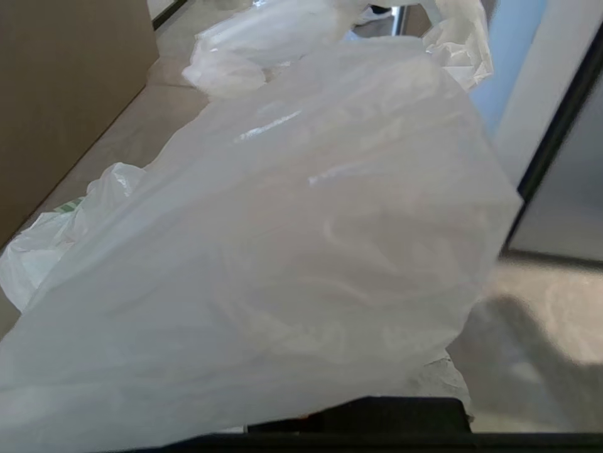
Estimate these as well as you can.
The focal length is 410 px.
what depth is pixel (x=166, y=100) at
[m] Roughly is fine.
1.50 m
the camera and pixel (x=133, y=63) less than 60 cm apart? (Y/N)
N
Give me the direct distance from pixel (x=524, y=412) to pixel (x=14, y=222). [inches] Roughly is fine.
47 in
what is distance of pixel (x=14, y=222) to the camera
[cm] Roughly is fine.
100 cm
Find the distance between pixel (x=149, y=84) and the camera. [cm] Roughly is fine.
158 cm
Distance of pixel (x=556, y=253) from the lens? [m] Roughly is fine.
0.96 m
